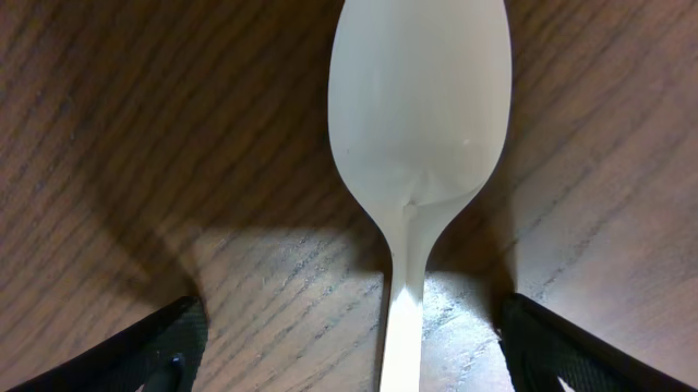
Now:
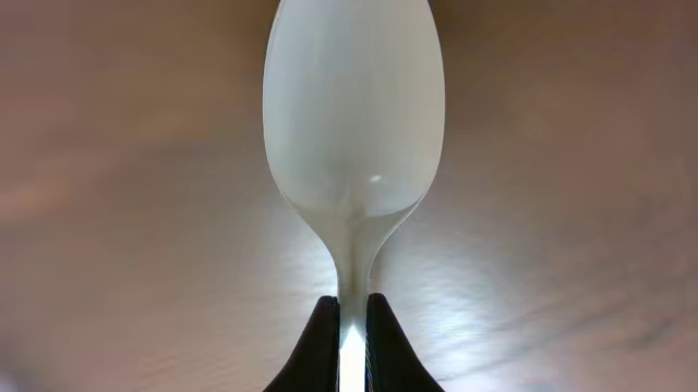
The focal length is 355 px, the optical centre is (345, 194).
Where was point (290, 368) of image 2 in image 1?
on the gripper
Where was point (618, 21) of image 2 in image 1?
out of view
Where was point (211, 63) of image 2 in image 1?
out of view
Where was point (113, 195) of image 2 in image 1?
out of view
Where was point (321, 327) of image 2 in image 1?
on the gripper
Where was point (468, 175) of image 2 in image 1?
[54, 248]
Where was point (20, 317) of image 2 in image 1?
out of view
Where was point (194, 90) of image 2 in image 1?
out of view
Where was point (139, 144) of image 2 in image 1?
out of view
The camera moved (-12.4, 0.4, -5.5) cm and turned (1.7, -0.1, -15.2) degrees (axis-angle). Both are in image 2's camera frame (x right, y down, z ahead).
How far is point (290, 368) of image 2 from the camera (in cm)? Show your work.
Same point in image 1: it moves with the camera, so can't triangulate
Estimated depth: about 6.0 cm
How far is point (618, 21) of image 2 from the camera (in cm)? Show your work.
Same point in image 1: out of view, so can't triangulate
Estimated depth: about 12.1 cm
